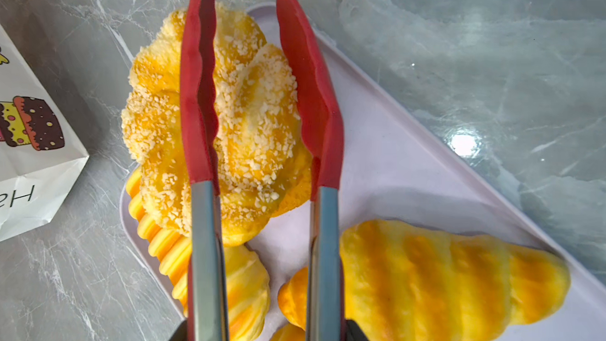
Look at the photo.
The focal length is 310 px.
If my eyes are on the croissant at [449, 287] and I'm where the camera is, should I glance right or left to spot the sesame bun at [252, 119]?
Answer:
Left
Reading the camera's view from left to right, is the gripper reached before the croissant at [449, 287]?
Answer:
Yes
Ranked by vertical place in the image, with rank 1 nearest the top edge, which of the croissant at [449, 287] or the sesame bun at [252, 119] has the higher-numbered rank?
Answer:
The croissant
